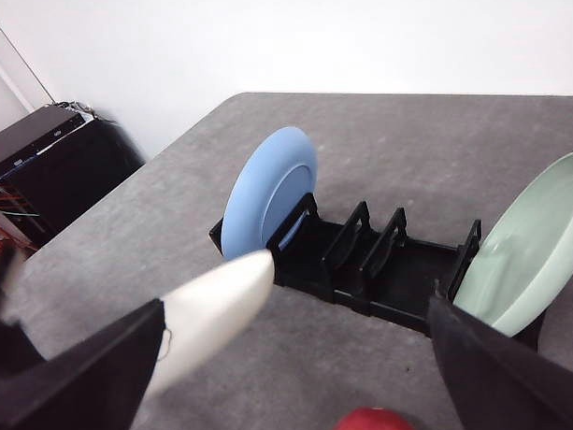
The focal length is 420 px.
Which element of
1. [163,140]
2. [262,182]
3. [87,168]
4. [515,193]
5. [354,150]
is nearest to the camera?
[262,182]

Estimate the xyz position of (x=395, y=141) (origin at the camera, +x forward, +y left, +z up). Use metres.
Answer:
(0.731, -0.190, 0.128)

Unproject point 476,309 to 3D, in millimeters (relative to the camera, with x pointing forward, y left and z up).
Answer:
(424, -191, -95)

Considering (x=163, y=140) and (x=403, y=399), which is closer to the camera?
(x=403, y=399)

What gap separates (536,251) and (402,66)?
1.683 feet

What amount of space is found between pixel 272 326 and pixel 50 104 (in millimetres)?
1941

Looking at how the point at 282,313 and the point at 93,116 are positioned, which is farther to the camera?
the point at 93,116

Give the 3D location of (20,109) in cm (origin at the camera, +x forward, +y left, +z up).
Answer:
(215.6, 133.7, 52.9)

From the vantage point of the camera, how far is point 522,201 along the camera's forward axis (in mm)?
436

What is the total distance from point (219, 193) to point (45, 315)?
35.1 cm

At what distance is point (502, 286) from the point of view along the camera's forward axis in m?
0.426

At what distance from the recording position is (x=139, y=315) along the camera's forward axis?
112mm

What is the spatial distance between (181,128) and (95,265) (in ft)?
2.618

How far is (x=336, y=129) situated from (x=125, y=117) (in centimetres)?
111.8

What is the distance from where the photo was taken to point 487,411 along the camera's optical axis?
94 millimetres

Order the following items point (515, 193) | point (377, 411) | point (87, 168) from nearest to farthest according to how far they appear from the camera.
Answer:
point (377, 411), point (515, 193), point (87, 168)

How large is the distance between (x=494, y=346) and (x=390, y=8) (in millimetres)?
771

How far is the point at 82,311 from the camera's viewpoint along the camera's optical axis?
681 millimetres

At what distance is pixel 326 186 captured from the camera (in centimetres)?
70.5

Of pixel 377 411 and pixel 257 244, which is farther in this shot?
pixel 257 244

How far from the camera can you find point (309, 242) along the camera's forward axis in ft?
1.983

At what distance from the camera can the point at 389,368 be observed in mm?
439

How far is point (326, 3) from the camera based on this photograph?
2.647 feet
